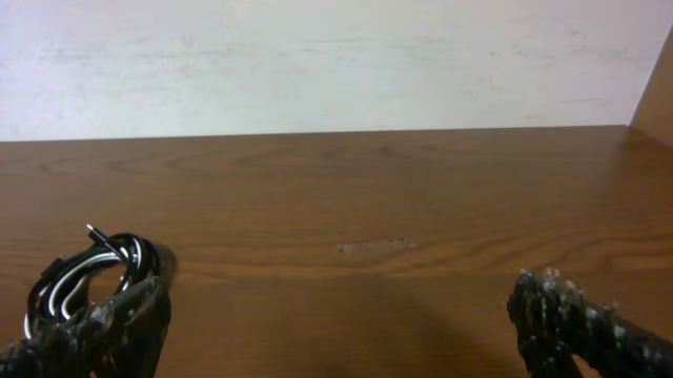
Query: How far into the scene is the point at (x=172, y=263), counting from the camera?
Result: roughly 343 mm
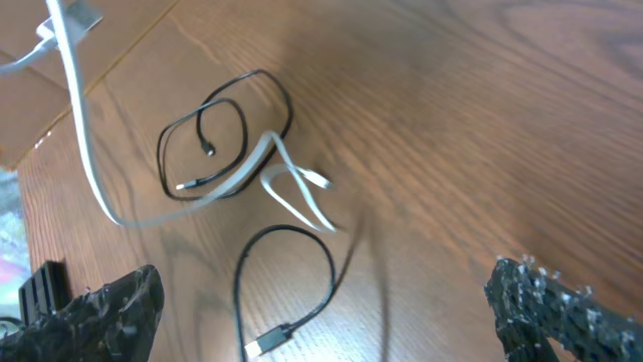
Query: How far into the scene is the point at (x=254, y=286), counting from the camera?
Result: roughly 340 mm
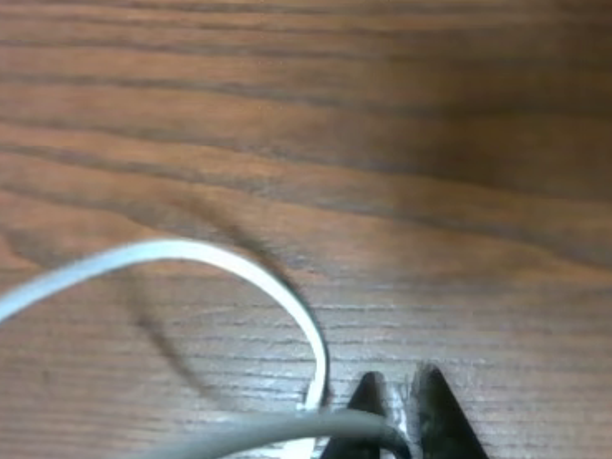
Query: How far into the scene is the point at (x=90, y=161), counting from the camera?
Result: roughly 189 mm
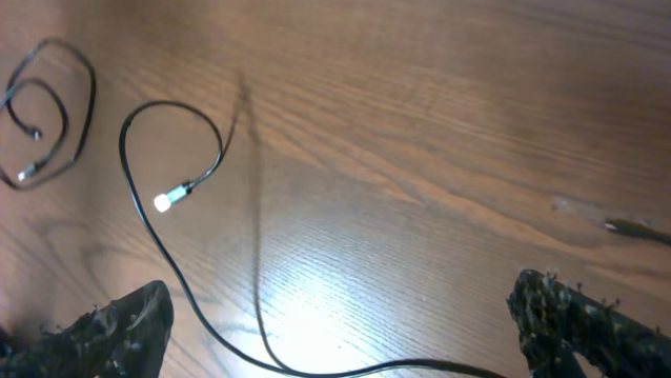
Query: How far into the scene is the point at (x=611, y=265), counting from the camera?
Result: roughly 278 mm
